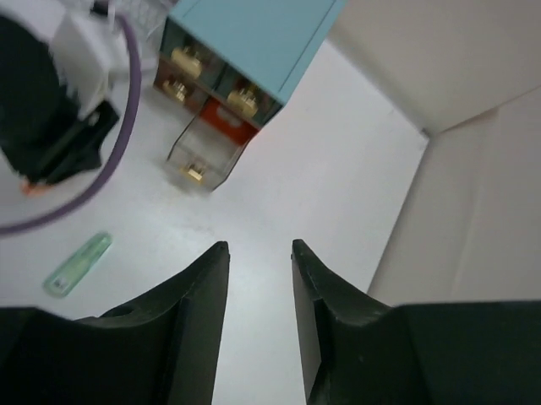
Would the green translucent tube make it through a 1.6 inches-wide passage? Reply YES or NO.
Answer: YES.
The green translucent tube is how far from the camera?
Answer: 15.2 inches.
